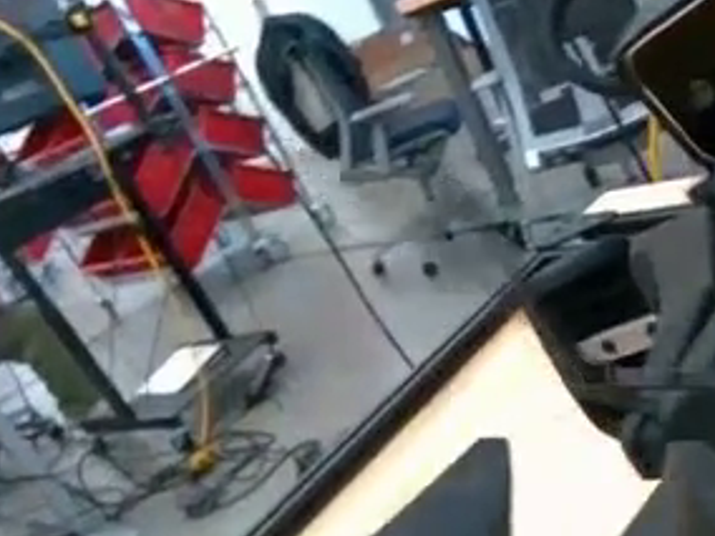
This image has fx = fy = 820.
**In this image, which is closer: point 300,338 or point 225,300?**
point 300,338

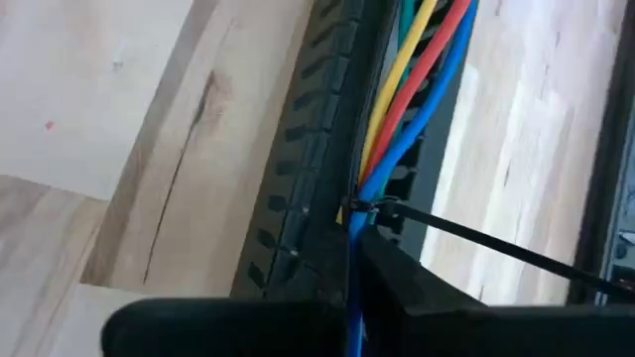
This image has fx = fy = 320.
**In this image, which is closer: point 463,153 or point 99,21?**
point 99,21

